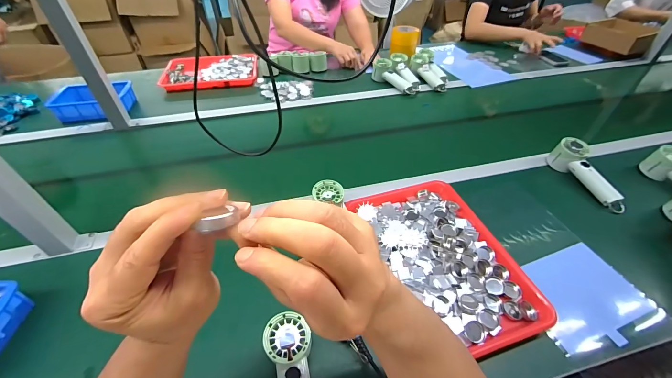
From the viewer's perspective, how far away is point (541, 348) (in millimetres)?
458

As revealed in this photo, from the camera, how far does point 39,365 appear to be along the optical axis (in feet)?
1.494

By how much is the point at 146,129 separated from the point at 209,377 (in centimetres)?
81.5

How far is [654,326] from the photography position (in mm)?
484

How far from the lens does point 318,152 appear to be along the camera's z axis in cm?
112.8

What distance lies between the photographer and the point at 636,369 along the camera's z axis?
1.510 ft

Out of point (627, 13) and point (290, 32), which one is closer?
point (290, 32)

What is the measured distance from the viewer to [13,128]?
89.6 centimetres

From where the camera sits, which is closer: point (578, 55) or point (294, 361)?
point (294, 361)

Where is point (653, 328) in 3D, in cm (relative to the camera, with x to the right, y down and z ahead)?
(51.5, 22.7, 48.0)

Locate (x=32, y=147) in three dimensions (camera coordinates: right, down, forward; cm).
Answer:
(-84.9, -11.7, 82.8)

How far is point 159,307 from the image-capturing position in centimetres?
19.8

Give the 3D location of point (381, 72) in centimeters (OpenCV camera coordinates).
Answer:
(16.7, -43.1, 109.2)

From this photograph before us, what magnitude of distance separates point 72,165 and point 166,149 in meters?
0.249

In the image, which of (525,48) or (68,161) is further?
(525,48)

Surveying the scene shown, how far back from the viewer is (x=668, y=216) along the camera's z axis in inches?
24.79

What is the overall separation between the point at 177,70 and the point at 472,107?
1.722m

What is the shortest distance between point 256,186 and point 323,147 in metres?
0.309

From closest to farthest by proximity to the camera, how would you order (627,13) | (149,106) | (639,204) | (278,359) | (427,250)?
(278,359) < (427,250) < (639,204) < (149,106) < (627,13)

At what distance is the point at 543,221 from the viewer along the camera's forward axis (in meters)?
0.637

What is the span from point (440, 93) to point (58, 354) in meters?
1.192

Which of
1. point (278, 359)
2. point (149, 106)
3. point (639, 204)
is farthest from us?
point (149, 106)

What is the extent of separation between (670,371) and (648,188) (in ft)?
1.534
